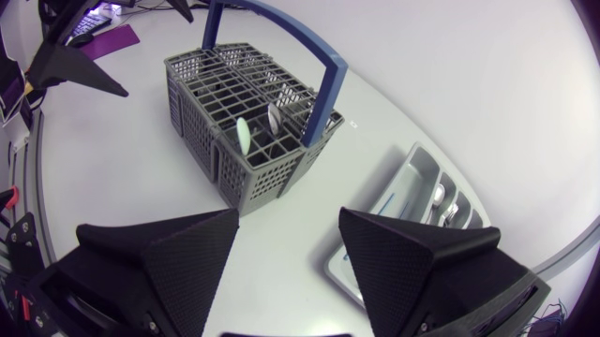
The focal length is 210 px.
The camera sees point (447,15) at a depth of 14.7 inches.
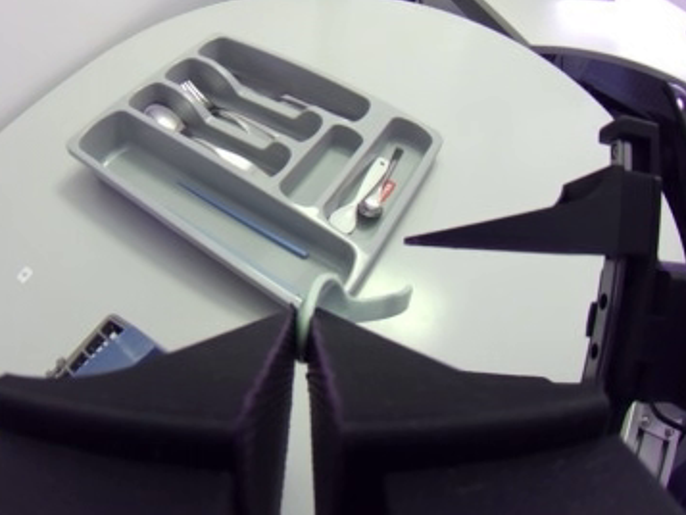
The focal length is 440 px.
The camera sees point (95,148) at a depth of 17.6 inches.
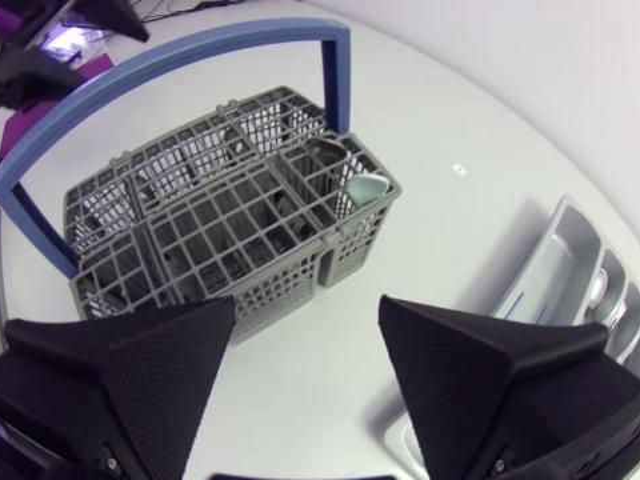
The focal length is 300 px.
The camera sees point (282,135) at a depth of 8.7 inches.
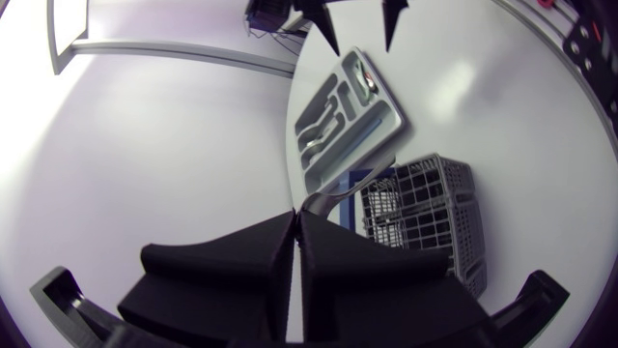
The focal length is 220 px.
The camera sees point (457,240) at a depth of 7.1 inches.
